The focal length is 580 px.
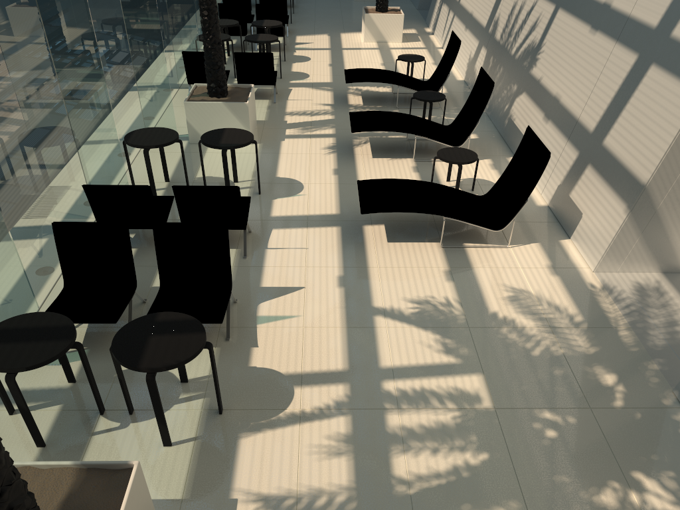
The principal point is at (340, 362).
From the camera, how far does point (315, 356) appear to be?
537 centimetres

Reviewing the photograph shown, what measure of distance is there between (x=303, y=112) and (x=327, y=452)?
8153 millimetres

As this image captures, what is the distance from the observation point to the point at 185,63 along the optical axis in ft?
34.7

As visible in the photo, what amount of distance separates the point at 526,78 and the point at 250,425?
7.78 m

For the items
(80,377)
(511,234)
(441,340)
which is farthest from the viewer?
(511,234)

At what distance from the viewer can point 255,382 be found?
16.7 feet

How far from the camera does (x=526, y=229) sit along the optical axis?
7.36 metres

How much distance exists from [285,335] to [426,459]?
1939 millimetres

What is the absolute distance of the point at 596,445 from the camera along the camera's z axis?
4607 millimetres

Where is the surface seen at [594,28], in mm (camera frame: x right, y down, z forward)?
(3275, -4305, 7465)

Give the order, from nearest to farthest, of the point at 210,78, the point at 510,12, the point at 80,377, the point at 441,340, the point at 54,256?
the point at 80,377
the point at 441,340
the point at 54,256
the point at 210,78
the point at 510,12

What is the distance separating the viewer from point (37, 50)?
5817mm

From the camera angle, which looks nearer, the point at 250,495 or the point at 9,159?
the point at 250,495

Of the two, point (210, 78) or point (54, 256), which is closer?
point (54, 256)

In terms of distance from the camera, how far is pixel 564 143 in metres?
7.73

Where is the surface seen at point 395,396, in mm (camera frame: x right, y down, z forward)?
(478, 288, 4992)

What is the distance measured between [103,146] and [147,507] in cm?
483

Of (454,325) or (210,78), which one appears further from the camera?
(210,78)

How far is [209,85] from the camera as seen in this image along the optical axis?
9159mm

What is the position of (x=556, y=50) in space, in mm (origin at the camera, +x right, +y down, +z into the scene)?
(3147, -4537, 8403)

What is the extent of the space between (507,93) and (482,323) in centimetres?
610

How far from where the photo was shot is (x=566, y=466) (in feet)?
14.6

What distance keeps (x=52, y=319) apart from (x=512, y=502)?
3708 mm
